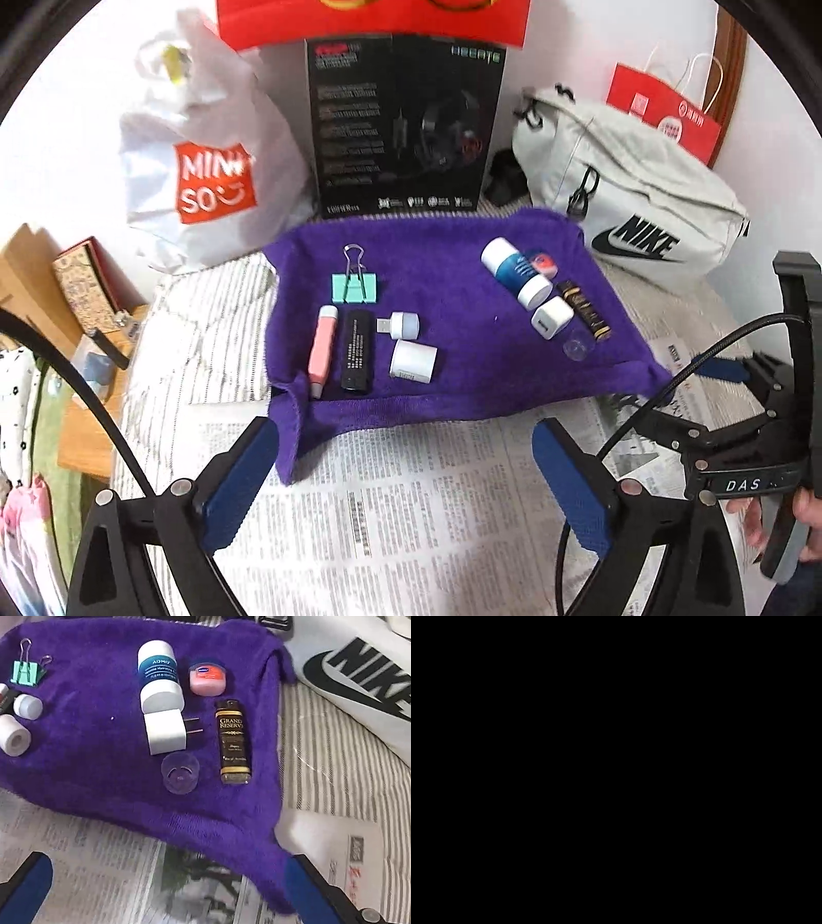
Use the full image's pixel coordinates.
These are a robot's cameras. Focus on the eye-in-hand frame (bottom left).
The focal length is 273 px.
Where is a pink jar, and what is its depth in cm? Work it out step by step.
Location: (208, 678)
Endpoints: (189, 680), (226, 680)
Size in the image = 226 - 189 = 37 px
Actual size ≈ 3.3 cm
Depth = focal length · actual size / size in the image = 273 · 3.3 / 37 = 24.3 cm
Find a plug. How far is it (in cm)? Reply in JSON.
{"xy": [167, 732], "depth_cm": 19.8}
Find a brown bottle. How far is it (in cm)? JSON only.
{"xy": [233, 742], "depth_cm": 20.9}
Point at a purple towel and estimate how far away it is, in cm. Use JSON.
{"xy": [92, 759], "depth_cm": 21.9}
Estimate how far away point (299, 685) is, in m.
0.260
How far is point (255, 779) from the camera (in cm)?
18.2
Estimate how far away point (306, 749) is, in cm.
22.1
